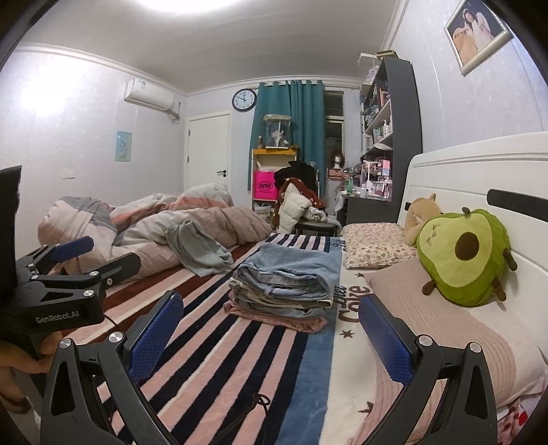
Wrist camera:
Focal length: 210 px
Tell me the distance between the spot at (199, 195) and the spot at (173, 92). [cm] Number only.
310.2
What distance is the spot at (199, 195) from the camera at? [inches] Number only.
40.4
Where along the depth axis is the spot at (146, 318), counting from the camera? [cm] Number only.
8.6
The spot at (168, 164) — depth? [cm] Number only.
313.4
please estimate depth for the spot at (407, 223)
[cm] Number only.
97.4
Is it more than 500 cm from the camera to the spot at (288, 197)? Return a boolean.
False
